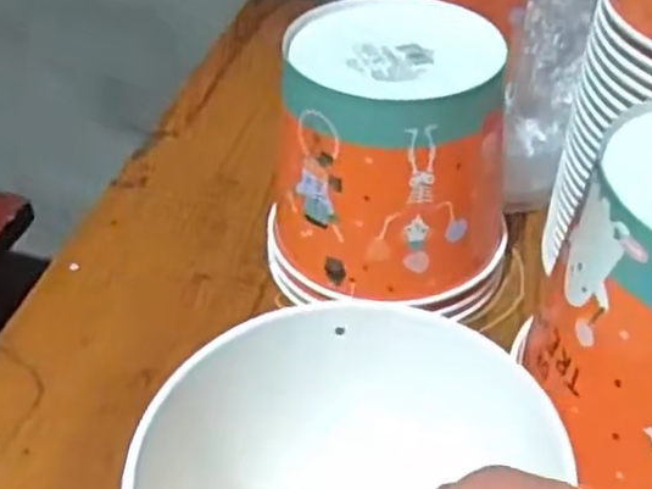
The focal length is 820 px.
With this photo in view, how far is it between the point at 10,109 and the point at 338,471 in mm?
814

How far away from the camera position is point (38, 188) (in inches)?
40.41

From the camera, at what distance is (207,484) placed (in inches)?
11.94

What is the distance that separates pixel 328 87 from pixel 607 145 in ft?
0.57

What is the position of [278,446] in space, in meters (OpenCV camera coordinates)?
(-0.018, 0.080, 0.320)

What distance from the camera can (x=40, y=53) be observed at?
985 millimetres

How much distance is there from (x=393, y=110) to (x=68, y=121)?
663 millimetres

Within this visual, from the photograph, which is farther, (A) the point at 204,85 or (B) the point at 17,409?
(A) the point at 204,85

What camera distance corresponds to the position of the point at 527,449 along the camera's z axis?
12.22 inches

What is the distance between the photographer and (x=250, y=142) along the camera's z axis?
680 millimetres

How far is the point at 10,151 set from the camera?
101.3 cm

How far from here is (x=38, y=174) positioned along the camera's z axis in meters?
1.02

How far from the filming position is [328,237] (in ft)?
1.65

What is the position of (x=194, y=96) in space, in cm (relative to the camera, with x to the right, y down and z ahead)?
(-11.3, -12.6, 73.6)

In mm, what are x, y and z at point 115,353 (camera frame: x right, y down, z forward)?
(-132, 69, 522)

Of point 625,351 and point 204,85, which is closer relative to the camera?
point 625,351

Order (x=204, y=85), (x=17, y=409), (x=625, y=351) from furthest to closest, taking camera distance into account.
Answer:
(x=204, y=85)
(x=17, y=409)
(x=625, y=351)

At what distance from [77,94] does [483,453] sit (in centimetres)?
81.6

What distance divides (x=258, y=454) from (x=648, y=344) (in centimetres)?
15.6

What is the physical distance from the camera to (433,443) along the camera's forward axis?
1.054ft

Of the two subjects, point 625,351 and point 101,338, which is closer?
point 625,351

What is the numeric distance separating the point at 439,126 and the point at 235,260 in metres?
0.20

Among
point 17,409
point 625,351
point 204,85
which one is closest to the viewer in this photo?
point 625,351
